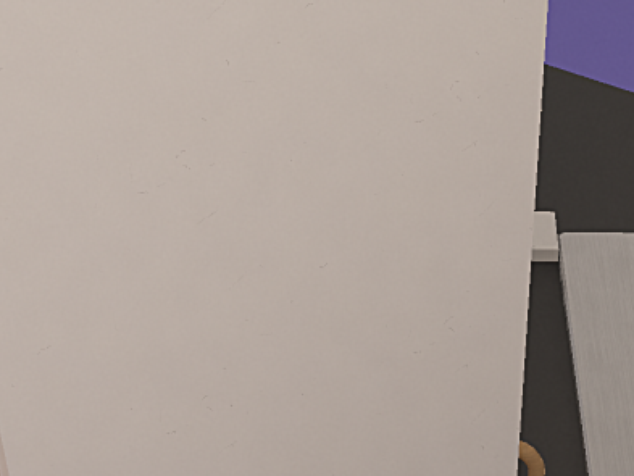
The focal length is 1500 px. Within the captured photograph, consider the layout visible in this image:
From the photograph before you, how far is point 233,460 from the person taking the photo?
0.470 meters

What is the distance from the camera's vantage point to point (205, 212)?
41.9 centimetres

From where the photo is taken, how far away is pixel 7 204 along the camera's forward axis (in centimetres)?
39.1

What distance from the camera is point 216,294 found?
43.5 cm

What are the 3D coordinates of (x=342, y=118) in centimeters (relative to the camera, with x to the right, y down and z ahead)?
(0.7, -3.3, 42.4)

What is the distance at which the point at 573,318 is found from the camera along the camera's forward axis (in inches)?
41.78

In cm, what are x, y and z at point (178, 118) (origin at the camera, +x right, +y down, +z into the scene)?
(-3.6, -3.1, 40.0)

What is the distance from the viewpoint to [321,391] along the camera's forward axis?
47.3cm

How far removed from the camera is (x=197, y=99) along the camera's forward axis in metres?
0.400

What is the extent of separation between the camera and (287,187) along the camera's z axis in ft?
1.402

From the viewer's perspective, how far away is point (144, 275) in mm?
420
